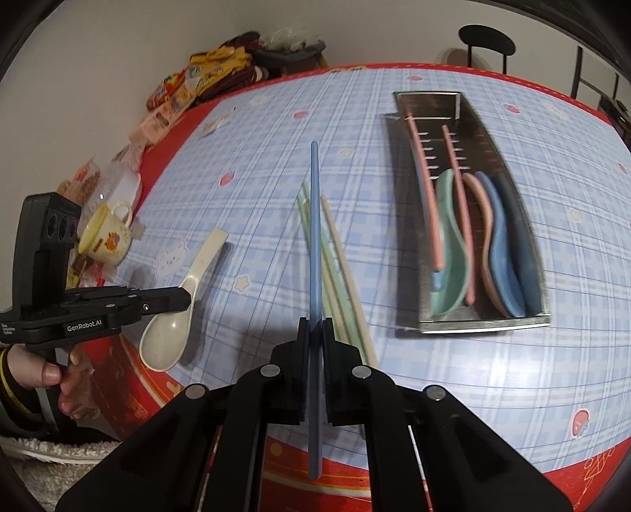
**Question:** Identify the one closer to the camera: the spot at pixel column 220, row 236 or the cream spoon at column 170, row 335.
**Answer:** cream spoon at column 170, row 335

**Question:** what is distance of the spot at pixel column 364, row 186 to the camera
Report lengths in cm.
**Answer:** 23.7

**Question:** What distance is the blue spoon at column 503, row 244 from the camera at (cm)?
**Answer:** 14.7

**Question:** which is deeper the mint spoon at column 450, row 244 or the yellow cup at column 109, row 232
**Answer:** yellow cup

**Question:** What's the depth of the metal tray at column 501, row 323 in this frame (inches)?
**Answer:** 4.4

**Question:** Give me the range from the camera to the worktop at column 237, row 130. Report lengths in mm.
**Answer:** 390

